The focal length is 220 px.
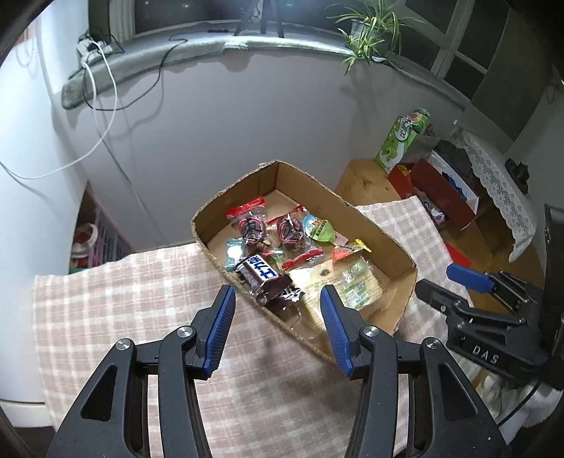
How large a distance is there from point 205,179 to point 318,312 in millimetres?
598

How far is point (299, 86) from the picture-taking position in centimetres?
48.4

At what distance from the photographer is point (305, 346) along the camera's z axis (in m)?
0.24

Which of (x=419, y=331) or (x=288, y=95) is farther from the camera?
(x=288, y=95)

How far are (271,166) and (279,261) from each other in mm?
133

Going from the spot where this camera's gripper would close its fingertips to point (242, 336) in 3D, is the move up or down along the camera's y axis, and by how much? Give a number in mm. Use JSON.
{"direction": "down", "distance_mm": 86}

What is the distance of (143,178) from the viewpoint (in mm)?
571

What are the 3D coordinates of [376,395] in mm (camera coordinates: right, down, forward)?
(28, 46, 44)

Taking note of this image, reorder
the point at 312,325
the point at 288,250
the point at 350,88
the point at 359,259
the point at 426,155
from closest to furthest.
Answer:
the point at 312,325, the point at 359,259, the point at 288,250, the point at 350,88, the point at 426,155

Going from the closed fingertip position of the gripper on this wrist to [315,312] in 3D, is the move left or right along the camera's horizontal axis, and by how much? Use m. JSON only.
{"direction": "right", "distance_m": 0.041}

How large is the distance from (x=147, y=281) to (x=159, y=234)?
2.220 ft

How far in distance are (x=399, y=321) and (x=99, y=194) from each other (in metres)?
0.83

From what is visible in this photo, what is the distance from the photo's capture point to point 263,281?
0.20m

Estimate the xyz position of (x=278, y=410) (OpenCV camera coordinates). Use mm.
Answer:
(1, 205, 190)

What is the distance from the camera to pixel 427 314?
27.0cm

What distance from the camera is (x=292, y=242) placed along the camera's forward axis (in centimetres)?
26.5

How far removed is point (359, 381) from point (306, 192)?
10.76 inches

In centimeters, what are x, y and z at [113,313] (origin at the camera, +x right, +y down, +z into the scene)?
(-21.9, 10.5, 21.2)

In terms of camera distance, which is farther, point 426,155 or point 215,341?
point 426,155

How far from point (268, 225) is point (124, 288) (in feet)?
0.71

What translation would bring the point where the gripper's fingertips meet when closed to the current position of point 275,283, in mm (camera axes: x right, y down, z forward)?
(-2, 12, 73)

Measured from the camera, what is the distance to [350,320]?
8.3 cm

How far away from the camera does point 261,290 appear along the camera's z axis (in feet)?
0.65

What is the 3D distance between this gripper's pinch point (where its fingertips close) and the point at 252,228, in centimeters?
14.1

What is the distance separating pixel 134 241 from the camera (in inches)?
31.67

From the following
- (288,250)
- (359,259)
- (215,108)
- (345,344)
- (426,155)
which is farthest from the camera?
(426,155)

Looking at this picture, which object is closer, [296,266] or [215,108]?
[296,266]
